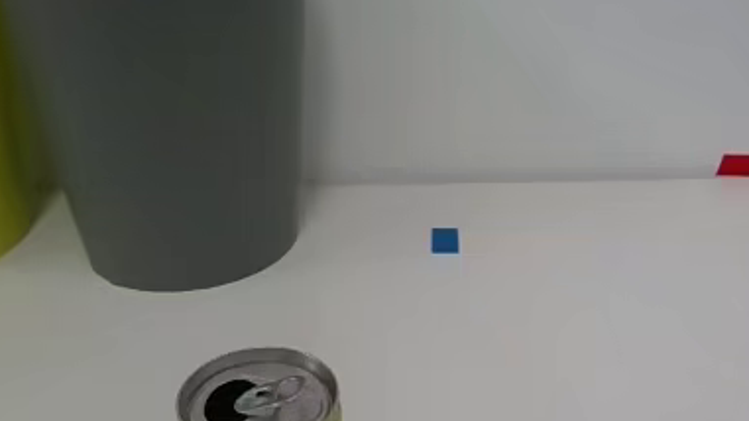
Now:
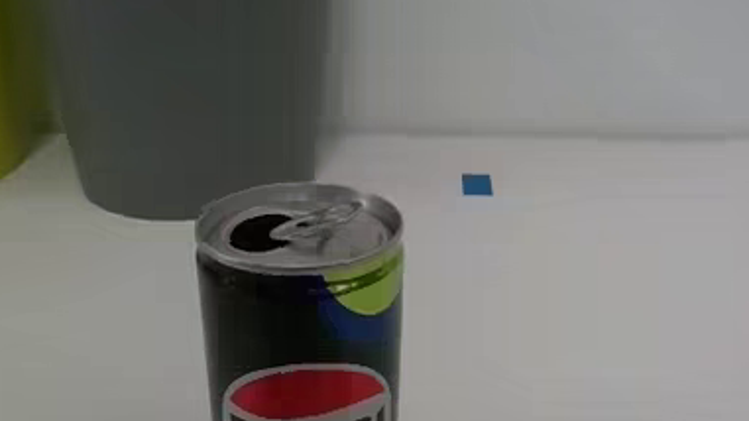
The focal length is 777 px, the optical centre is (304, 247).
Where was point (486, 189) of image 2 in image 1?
[453, 246]
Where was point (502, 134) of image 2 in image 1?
[472, 179]
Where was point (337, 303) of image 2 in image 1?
out of view
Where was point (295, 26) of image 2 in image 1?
[271, 116]
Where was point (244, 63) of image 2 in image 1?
[226, 156]
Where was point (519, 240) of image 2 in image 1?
[478, 305]
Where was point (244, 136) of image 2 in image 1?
[230, 216]
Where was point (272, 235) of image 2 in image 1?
[236, 407]
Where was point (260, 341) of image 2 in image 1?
out of view
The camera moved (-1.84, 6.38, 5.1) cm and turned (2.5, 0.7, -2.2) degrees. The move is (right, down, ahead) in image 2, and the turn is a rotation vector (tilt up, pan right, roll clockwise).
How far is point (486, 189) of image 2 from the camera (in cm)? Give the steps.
In image 1: (453, 246)
Lens distortion: small
Without the rotation = (453, 246) rotated by (-2.5, -0.7, 2.2) degrees = (443, 285)
Parallax in y = 285 - 189 = 96 px
Pixels from centre = 285 - 247 = 38 px
Depth = (focal length * move down - pixels from centre * move ahead) / parallax = (777 * 6.38 - 38 * 5.1) / 96 = (4957.26 - 193.8) / 96 = 4763.46 / 96 = 49.6 cm
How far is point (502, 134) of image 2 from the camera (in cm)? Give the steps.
In image 1: (472, 179)
Lens distortion: small
Without the rotation = (472, 179) rotated by (-2.5, -0.7, 2.2) degrees = (463, 219)
Parallax in y = 219 - 134 = 85 px
Pixels from centre = 219 - 247 = -28 px
Depth = (focal length * move down - pixels from centre * move ahead) / parallax = (777 * 6.38 - (-28) * 5.1) / 85 = (4957.26 - (-142.8)) / 85 = 5100.06 / 85 = 60.0 cm
